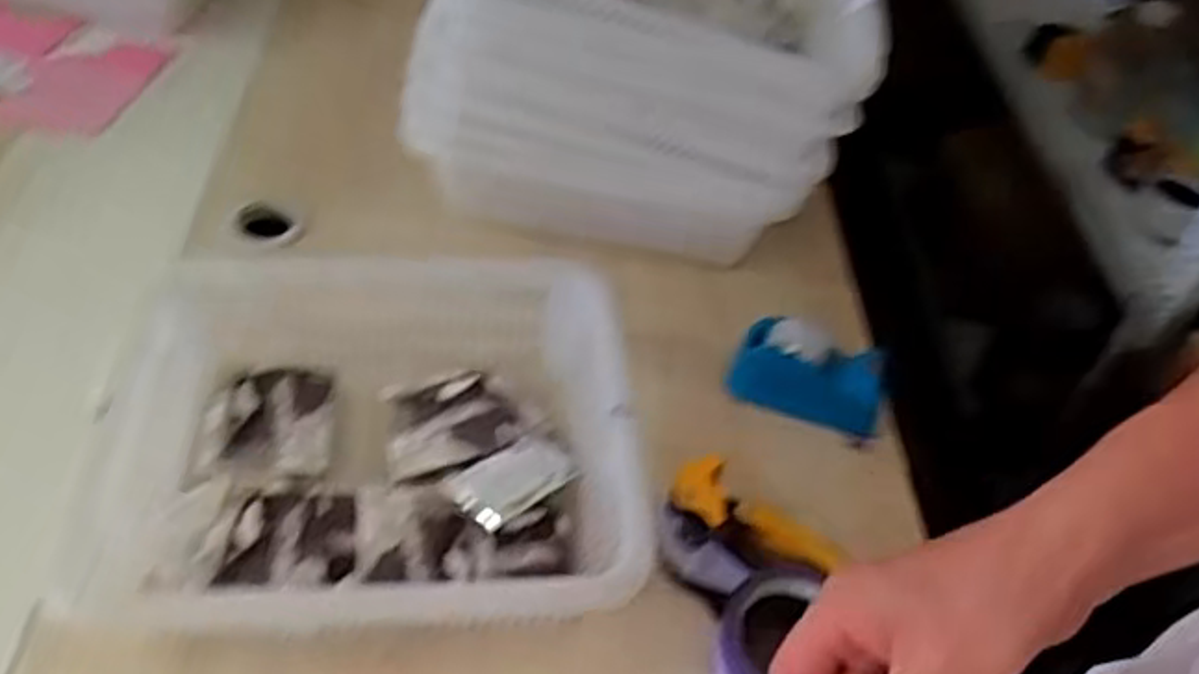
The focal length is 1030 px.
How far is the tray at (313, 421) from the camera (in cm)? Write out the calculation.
Opposite edges: (63, 532), (655, 532)
Physical span ≈ 40.0 cm
Apparent span = 655 - 63 = 592 px
Depth = focal length × physical span / apparent span = 1030 × 40.0 / 592 = 69.6 cm
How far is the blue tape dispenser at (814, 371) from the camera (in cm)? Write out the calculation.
Opposite edges: (735, 349), (884, 399)
Physical span ≈ 12.5 cm
Apparent span = √((884 - 735)² + (399 - 349)²) = 157 px
Depth = focal length × physical span / apparent span = 1030 × 12.5 / 157 = 82.0 cm
